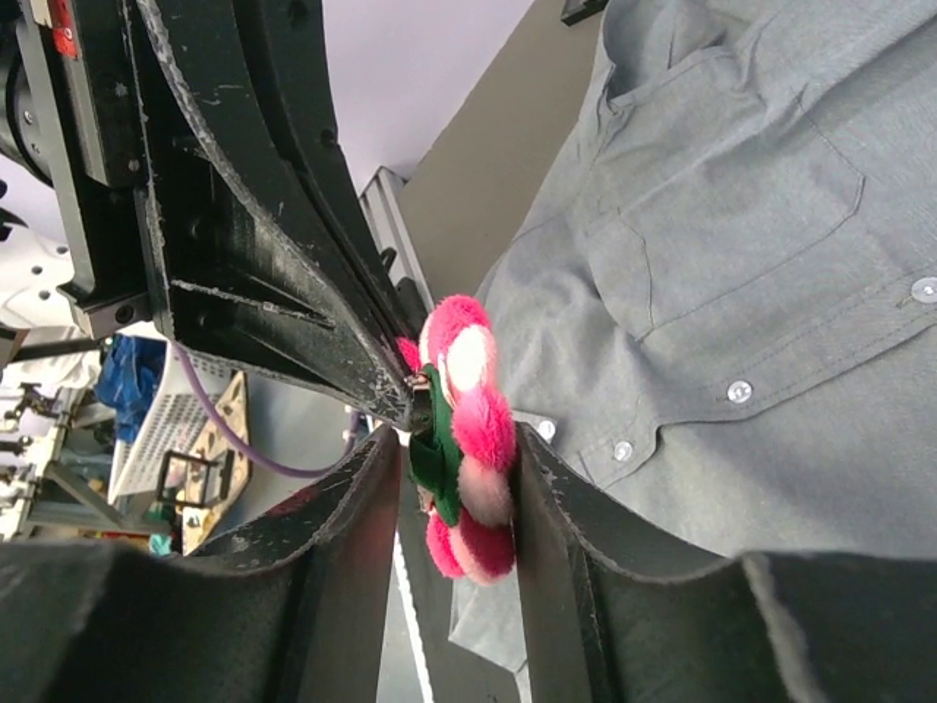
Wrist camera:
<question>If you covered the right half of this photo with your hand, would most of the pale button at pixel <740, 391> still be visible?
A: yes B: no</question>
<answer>B</answer>
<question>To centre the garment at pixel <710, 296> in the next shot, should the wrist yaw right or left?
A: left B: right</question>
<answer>B</answer>
